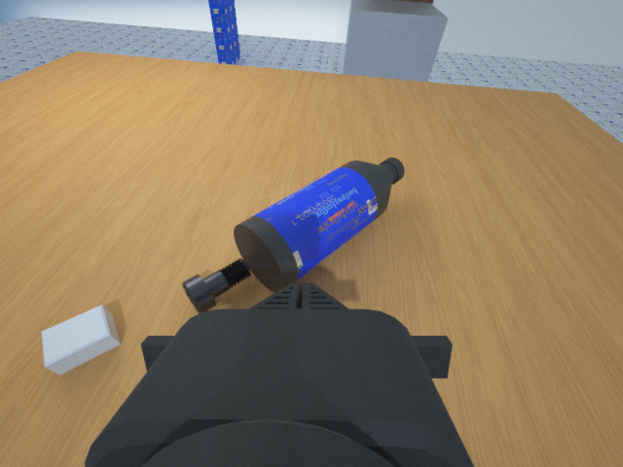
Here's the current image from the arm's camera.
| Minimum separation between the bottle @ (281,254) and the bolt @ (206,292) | 0.005 m |
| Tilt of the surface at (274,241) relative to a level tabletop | 27 degrees |
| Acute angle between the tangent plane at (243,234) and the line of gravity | 0 degrees |
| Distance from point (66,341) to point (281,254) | 0.163 m |
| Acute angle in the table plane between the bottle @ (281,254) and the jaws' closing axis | 46 degrees |
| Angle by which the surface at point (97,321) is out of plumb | 89 degrees |
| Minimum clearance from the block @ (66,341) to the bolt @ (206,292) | 0.056 m |
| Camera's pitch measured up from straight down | 44 degrees |
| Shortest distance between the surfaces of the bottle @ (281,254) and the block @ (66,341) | 0.112 m |
